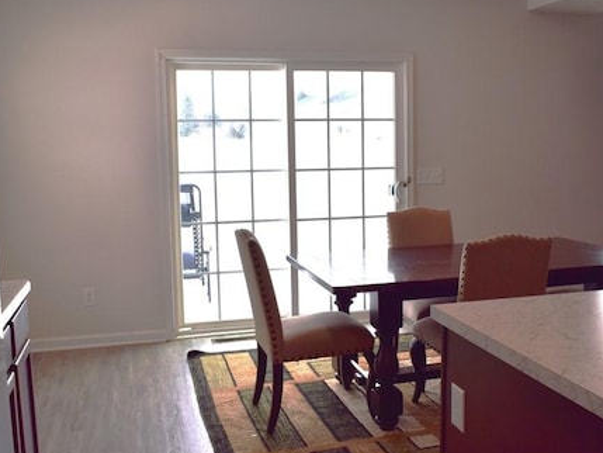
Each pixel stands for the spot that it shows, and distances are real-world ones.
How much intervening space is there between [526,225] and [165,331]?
287 centimetres

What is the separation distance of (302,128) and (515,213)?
6.02 feet

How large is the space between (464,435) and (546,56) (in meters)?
4.15

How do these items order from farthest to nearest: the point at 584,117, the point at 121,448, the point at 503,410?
the point at 584,117 → the point at 121,448 → the point at 503,410

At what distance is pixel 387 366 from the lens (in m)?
3.14

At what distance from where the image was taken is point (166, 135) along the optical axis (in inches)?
179

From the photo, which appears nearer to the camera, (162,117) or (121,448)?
(121,448)

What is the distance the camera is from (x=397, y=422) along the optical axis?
318 centimetres

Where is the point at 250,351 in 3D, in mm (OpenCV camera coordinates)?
(-323, 802, 4391)

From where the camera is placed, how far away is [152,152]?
4.54m

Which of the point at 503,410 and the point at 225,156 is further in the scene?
the point at 225,156

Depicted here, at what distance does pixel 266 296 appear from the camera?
9.85 feet

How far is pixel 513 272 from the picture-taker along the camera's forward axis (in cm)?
288

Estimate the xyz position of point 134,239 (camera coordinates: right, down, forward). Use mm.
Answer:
(-1123, 87, 4604)

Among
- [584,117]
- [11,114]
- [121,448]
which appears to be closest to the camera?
[121,448]

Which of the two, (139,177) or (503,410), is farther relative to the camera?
(139,177)

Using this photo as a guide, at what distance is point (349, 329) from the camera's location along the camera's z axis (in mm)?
3166

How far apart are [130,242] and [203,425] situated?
67.4 inches

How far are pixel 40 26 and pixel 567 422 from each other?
13.3ft

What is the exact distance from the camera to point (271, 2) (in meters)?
4.58

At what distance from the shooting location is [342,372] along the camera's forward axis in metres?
3.67

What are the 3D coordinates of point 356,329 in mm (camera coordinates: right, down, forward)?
(261, 487, 3174)

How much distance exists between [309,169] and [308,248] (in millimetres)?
580
